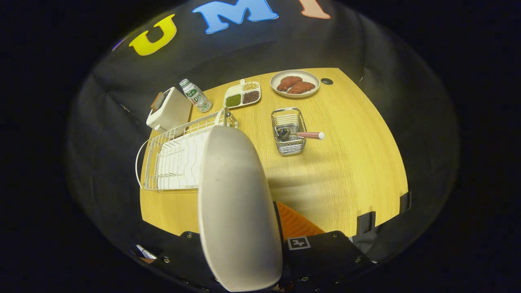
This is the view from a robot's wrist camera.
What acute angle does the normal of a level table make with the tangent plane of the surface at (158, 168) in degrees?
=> 87 deg
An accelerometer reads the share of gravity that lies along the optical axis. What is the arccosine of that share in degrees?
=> 27 deg
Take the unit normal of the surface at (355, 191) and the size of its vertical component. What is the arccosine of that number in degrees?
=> 0 deg
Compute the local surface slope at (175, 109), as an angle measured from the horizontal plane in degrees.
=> 89 deg
